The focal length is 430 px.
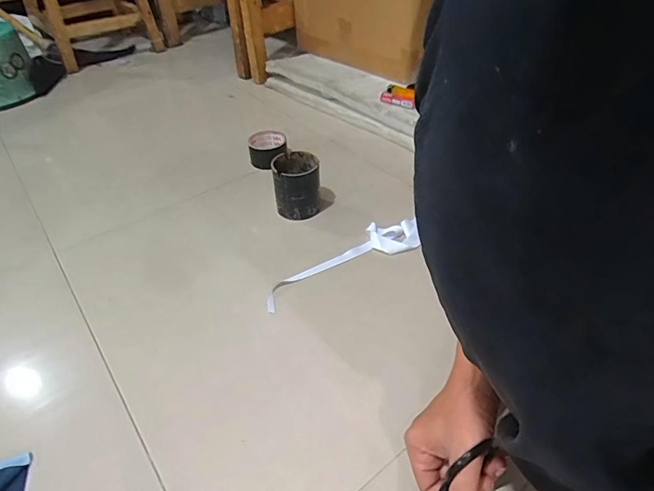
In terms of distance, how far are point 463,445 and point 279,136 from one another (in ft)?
2.351

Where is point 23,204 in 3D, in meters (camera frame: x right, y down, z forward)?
(-0.766, -0.103, 1.087)

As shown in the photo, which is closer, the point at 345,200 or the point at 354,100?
the point at 345,200

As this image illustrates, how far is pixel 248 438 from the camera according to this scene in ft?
1.571

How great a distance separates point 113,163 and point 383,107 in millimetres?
641

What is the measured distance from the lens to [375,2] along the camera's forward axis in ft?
3.289

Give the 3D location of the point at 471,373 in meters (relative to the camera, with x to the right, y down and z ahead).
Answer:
(0.135, 0.119, 0.403)

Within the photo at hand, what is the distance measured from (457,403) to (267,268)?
37.4 cm

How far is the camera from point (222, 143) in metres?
0.968

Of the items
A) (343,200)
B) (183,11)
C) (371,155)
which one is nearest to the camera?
(343,200)

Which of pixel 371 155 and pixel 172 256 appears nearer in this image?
pixel 172 256

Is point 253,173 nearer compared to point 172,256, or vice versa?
point 172,256

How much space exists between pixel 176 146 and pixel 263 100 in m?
0.287

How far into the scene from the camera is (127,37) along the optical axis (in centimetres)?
143.5

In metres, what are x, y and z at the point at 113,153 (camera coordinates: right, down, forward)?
(-0.509, -0.220, 1.029)

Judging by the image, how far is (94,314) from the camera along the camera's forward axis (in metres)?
0.596

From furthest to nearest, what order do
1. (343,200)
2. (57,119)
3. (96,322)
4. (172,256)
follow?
(57,119)
(343,200)
(172,256)
(96,322)

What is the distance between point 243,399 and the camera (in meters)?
0.509

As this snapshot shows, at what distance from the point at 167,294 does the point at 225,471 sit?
0.927 ft

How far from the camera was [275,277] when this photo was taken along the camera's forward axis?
669 millimetres

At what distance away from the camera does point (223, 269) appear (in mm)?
689

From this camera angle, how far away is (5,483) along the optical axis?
438 millimetres

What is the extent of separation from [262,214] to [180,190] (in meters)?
0.181
